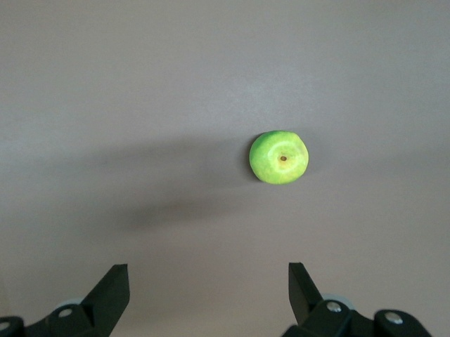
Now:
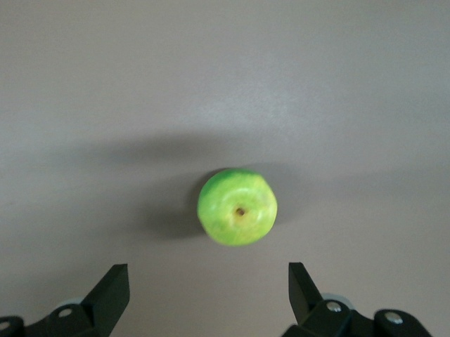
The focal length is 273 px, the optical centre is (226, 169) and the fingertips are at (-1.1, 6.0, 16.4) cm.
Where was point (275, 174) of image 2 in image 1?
[303, 136]
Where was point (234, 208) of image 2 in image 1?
[279, 156]
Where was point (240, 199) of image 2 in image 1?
[283, 149]
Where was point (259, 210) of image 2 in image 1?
[297, 156]
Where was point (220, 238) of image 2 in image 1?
[269, 178]
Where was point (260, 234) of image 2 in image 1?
[298, 174]
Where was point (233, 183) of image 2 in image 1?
[278, 137]
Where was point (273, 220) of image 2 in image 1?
[306, 166]
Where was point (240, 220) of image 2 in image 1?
[283, 164]
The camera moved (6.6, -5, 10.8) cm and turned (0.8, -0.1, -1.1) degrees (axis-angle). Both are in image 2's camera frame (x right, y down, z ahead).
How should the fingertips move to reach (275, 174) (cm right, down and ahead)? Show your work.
In image 1: (303, 136)
Lens distortion: small
With the camera's turn undone = (303, 136) rotated by (-0.8, 0.1, 1.1) degrees = (304, 141)
Disparity in y = 141 - 174 = -33 px
Pixels from centre = 141 - 169 = -28 px
Depth = (focal length * move down - pixels from centre * move ahead) / disparity = (273 * (-5) - (-28) * 10.8) / (-33) = (-1365 - (-302.4)) / (-33) = -1062.6 / (-33) = 32.2 cm
Right of the camera = (x - centre x) * depth / focal length = (275 - 226) * 32.2 / 273 = 5.8 cm
Down from the camera = (y - centre y) * depth / focal length = (174 - 169) * 32.2 / 273 = 0.6 cm
From the fingertips = (right, down, depth) - fingertips = (5.8, 0.6, 32.2) - (-1.1, 6.0, 16.4) = (6.9, -5.4, 15.8) cm
Between the fingers? no
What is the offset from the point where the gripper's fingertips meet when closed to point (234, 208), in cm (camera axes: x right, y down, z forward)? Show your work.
In image 1: (279, 156)
Lens distortion: small
With the camera's turn undone = (279, 156) rotated by (-0.8, 0.1, 1.1) degrees = (280, 161)
Disparity in y = 161 - 208 = -47 px
Pixels from centre = 161 - 169 = -8 px
Depth = (focal length * move down - pixels from centre * move ahead) / disparity = (273 * (-5) - (-8) * 10.8) / (-47) = (-1365 - (-86.4)) / (-47) = -1278.6 / (-47) = 27.2 cm
Right of the camera = (x - centre x) * depth / focal length = (234 - 226) * 27.2 / 273 = 0.8 cm
Down from the camera = (y - centre y) * depth / focal length = (208 - 169) * 27.2 / 273 = 3.9 cm
From the fingertips = (right, down, depth) - fingertips = (0.8, 3.9, 27.2) - (-1.1, 6.0, 16.4) = (1.9, -2.1, 10.8) cm
Between the fingers? no
